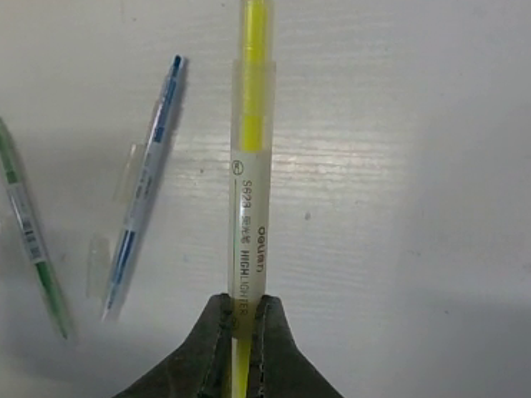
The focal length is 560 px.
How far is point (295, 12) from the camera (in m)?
0.264
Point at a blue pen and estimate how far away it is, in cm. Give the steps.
Location: (156, 149)
Edges: (110, 314), (180, 58)
Size in pixels = √((180 - 110)² + (314 - 58)²) = 265 px
Physical size ≈ 14.2 cm
Distance = focal length · physical size / size in pixels = 560 · 14.2 / 265 = 30.0 cm
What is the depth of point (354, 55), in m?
0.255
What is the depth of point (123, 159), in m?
0.301
